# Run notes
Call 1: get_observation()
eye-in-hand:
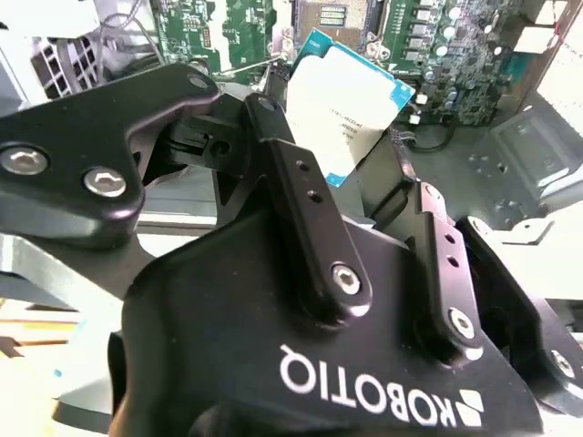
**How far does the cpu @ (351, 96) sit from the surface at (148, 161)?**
Taking depth into account, the surface at (148, 161) and the cpu @ (351, 96) are 7.5 centimetres apart.

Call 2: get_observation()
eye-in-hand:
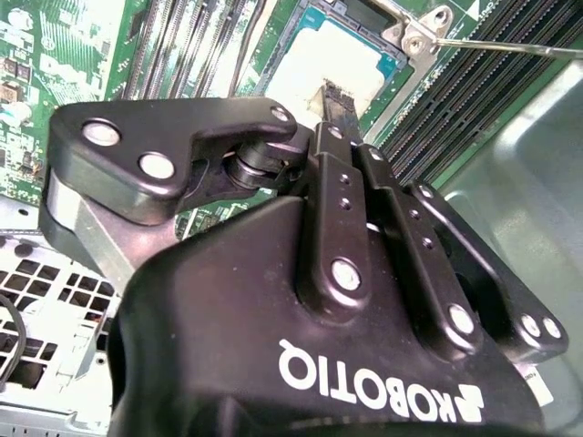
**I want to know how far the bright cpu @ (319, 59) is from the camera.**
Looking through the camera, the bright cpu @ (319, 59) is about 14.8 centimetres away.

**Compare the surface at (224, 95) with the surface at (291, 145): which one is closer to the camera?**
Between the surface at (224, 95) and the surface at (291, 145), the one that comes first in depth is the surface at (291, 145).

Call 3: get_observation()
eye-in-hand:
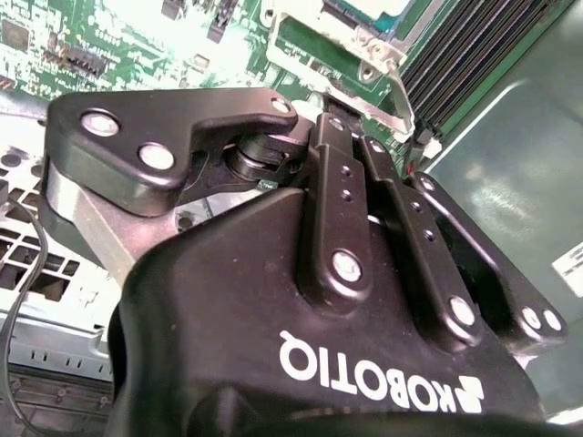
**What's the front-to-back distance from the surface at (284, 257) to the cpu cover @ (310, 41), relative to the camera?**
With the surface at (284, 257) set to zero depth, the cpu cover @ (310, 41) sits at 10.7 centimetres.

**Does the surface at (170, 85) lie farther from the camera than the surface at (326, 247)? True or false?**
True

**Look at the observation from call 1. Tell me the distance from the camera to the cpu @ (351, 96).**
The range from the camera to the cpu @ (351, 96) is 12.8 centimetres.

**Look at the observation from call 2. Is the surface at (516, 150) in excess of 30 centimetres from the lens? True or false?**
False

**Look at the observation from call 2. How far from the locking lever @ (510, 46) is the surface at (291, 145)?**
The straight-line distance between the surface at (291, 145) and the locking lever @ (510, 46) is 7.9 centimetres.

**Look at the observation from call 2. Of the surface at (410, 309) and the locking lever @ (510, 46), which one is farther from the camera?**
From the camera's viewpoint, the farther of the locking lever @ (510, 46) and the surface at (410, 309) is the locking lever @ (510, 46).

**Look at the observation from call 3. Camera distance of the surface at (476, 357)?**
Measured from the camera, the surface at (476, 357) is 6.9 centimetres away.

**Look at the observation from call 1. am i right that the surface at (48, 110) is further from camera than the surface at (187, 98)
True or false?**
False

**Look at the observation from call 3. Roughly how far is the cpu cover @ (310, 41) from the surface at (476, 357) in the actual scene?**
The estimated distance from the surface at (476, 357) to the cpu cover @ (310, 41) is 15.6 centimetres.

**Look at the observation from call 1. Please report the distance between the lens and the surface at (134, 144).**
The depth of the surface at (134, 144) is 7.6 centimetres.

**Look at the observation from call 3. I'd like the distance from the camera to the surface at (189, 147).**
The distance from the camera to the surface at (189, 147) is 7.6 centimetres.

